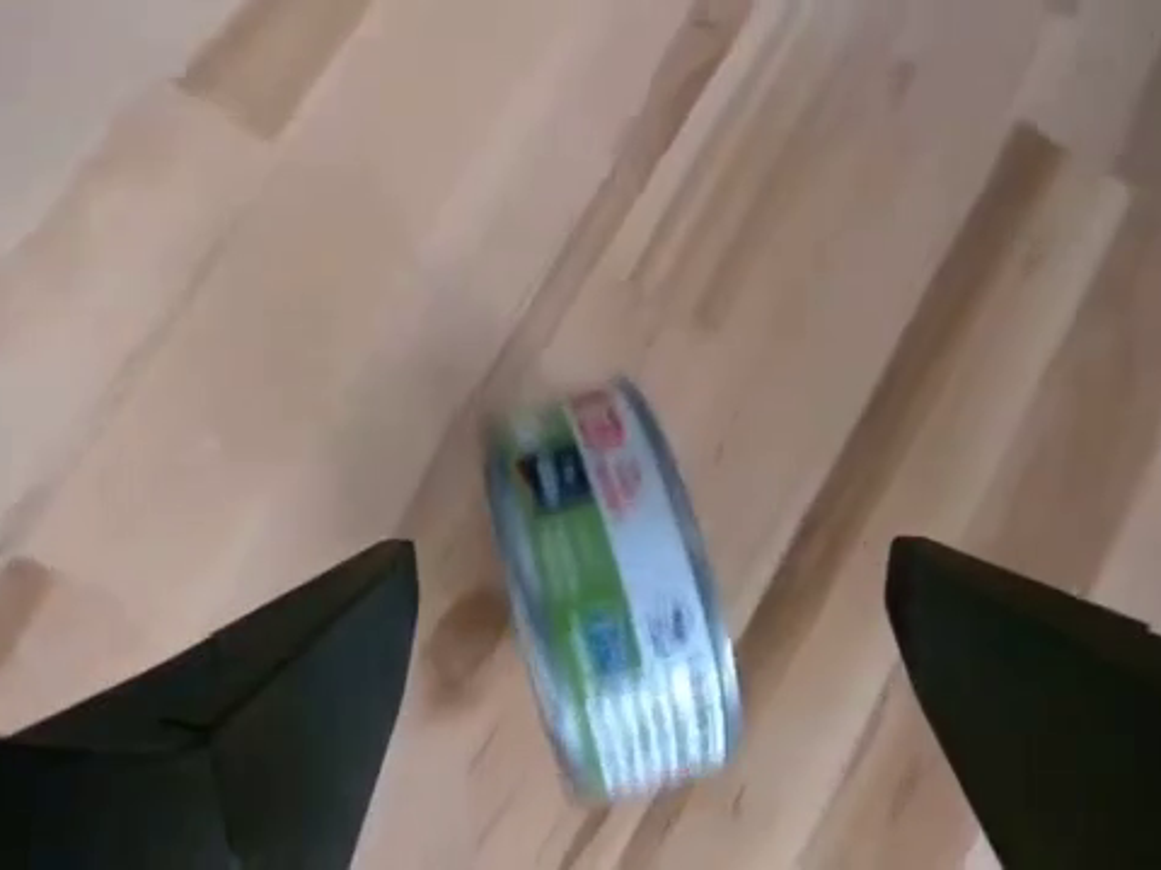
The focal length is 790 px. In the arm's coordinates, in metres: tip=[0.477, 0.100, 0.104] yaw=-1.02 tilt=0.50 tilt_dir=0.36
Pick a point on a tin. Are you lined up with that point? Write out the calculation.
Tin: pixel (610, 593)
Where the gripper would land: (625, 561)
Gap right in the image ≈ -0.003 m
Gap up in the image ≈ -0.005 m
Image right, in the arm's axes = (cos(yaw), sin(yaw)) = (cos(-1.02), sin(-1.02)) = (0.523, -0.852)
Image up, in the arm's axes = (-sin(yaw), cos(yaw)) = (0.852, 0.523)
Move = gap right × image right + gap up × image up = -0.003 × (0.523, -0.852) + (-0.005) × (0.852, 0.523) = (-0.006, 0.000) m
Target = tip + move = (0.477, 0.100) + (-0.006, 0.000) = (0.471, 0.100) m
Distance to move = √((-0.006)² + 0.000²) = 0.006 m
Lined up (within 0.02 m)? 0.006 < 0.02, so yes
